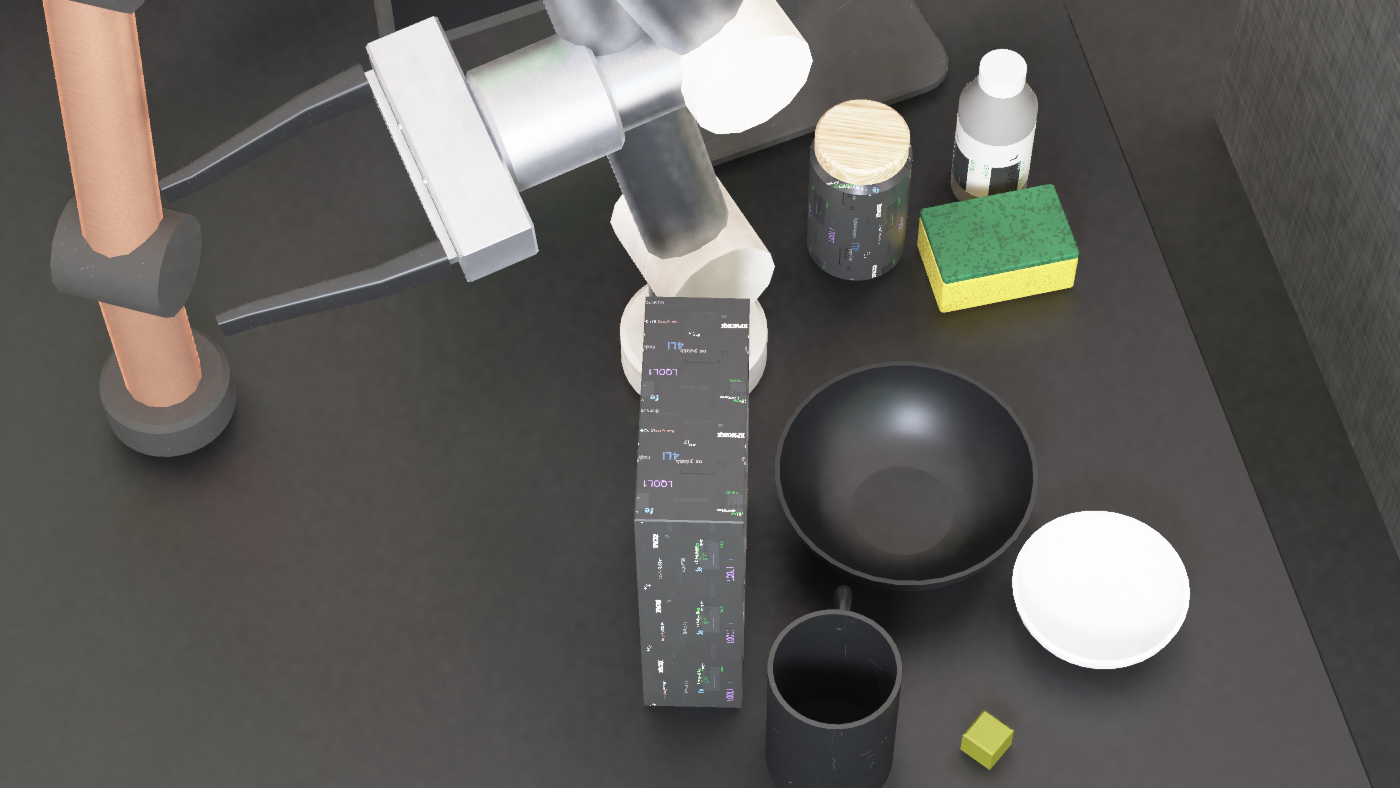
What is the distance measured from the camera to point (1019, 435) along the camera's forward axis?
5.694 feet

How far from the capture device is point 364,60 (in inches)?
77.39

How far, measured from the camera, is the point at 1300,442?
250.8 cm

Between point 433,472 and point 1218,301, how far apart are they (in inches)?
41.18

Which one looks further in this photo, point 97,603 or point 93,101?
point 97,603

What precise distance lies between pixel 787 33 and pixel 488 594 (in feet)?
1.421

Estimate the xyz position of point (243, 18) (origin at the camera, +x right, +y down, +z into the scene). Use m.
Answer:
(-0.322, -0.265, 1.988)

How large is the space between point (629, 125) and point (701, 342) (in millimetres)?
134

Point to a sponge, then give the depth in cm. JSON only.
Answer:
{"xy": [997, 248], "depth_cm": 182.4}

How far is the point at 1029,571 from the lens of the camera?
1.716 metres

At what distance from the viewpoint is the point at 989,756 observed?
5.411ft

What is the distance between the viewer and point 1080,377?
5.957 feet

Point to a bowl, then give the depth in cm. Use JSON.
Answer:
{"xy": [906, 475], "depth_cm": 177.1}

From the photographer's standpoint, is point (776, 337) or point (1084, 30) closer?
point (776, 337)

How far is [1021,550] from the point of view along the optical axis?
1706mm

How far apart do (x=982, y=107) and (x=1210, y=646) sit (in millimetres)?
376

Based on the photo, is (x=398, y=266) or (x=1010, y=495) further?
(x=1010, y=495)

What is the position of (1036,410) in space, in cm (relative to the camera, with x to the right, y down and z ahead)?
(21.5, 1.1, 180.2)

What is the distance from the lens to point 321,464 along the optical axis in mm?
1784
